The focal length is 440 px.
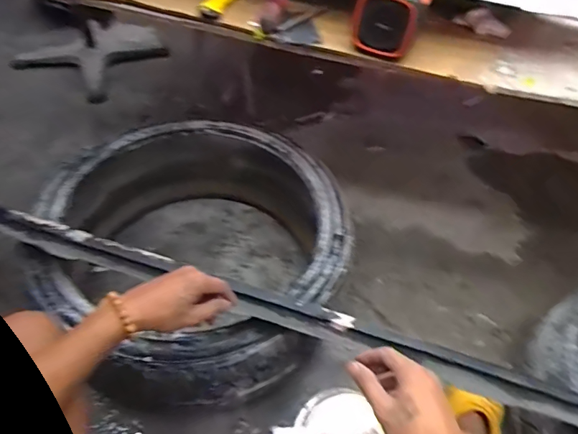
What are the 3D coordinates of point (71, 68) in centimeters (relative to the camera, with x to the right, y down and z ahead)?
(-72.7, -49.6, 146.8)

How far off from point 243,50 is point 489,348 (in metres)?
1.182

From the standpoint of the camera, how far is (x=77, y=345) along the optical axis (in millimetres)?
471

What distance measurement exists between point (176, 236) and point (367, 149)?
29.28 inches

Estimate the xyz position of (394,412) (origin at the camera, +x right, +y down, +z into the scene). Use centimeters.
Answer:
(9.6, 17.9, 40.1)

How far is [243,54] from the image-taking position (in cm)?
152.0

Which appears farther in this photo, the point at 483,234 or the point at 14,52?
the point at 14,52

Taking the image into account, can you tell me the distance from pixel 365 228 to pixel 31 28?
138.4 cm

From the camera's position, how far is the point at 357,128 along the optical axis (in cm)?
155.6

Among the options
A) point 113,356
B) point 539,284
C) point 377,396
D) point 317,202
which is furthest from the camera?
point 539,284

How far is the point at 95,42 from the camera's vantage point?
1695mm

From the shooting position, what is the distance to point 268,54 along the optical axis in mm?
1490

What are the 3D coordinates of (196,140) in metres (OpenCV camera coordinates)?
(-0.222, -0.183, 1.051)

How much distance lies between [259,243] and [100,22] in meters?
1.091

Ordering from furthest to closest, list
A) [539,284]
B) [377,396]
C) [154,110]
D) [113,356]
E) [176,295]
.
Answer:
1. [154,110]
2. [539,284]
3. [113,356]
4. [176,295]
5. [377,396]

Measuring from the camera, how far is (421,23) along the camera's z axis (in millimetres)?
685

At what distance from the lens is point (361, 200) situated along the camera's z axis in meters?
1.224

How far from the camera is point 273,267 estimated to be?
1.077 metres

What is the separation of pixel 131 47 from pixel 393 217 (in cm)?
119.6

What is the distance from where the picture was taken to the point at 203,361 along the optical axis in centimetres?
68.0

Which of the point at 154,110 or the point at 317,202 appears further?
the point at 154,110

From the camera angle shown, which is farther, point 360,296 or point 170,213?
point 170,213

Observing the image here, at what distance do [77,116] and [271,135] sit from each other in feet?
2.373
